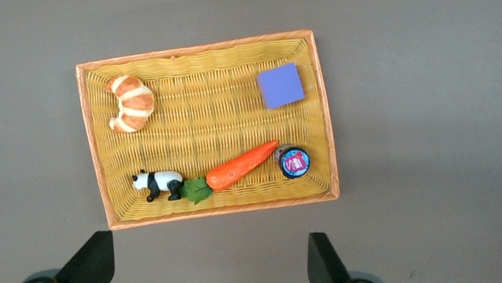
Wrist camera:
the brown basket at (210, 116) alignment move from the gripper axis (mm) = left by 29; up by 42
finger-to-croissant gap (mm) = 431
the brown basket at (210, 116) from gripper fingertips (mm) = 446
